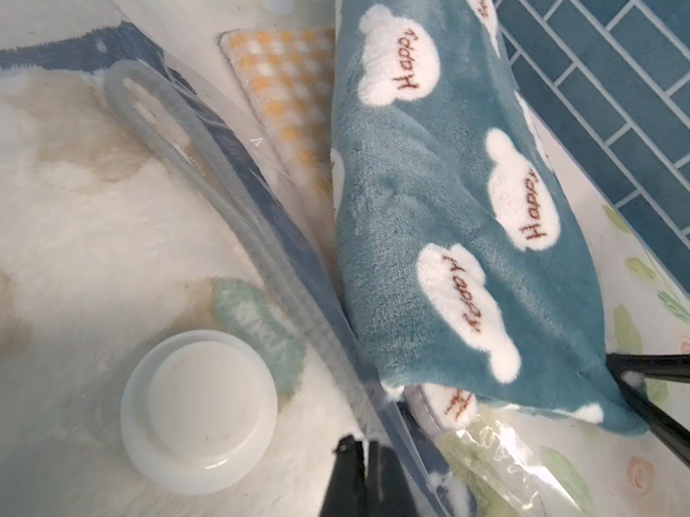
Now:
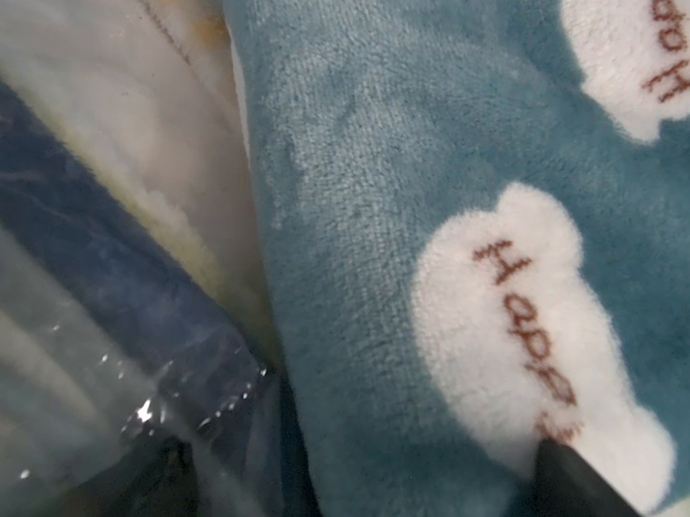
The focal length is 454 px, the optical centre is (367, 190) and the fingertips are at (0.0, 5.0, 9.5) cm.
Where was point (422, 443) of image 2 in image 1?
[417, 312]
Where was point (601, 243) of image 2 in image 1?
[493, 282]
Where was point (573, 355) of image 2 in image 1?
[481, 305]
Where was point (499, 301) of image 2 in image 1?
[451, 276]
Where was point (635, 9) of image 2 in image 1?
[519, 195]
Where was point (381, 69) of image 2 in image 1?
[409, 183]
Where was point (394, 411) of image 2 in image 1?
[407, 301]
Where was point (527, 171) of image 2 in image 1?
[464, 241]
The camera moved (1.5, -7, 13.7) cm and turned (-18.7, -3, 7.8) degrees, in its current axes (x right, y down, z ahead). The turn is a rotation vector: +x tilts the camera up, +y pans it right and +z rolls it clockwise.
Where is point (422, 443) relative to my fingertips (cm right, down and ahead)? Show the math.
Same point in image 1: (417, 312)
Lens distortion: small
With the camera's turn undone = (417, 312) rotated by (18.7, 3, -7.8) degrees = (445, 152)
Parallax in y = 152 - 443 = -291 px
Pixels from centre = 152 - 190 = -38 px
Depth = (focal length * move down - pixels from centre * move ahead) / parallax = (454 * (-7) - (-38) * 13.7) / (-291) = (-3178 - (-520.6)) / (-291) = -2657.4 / (-291) = 9.1 cm
Right of the camera ≈ 1.1 cm
Down from the camera ≈ 4.8 cm
Offset = (right, down, depth) - fingertips = (1.1, 4.8, 9.1) - (0.0, 5.0, 9.5) = (1.1, -0.2, -0.4) cm
Is that point where the fingertips would close? yes
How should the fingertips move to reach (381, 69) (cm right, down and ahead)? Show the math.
Same point in image 1: (409, 183)
Lens distortion: small, but non-square pixels can throw off triangulation
Depth ≈ 10.7 cm
Right of the camera ≈ 0.3 cm
Down from the camera ≈ -2.7 cm
Offset = (right, down, depth) - fingertips = (0.3, -2.7, 10.7) - (0.0, 5.0, 9.5) = (0.3, -7.7, 1.2) cm
Is that point where the fingertips would close? no
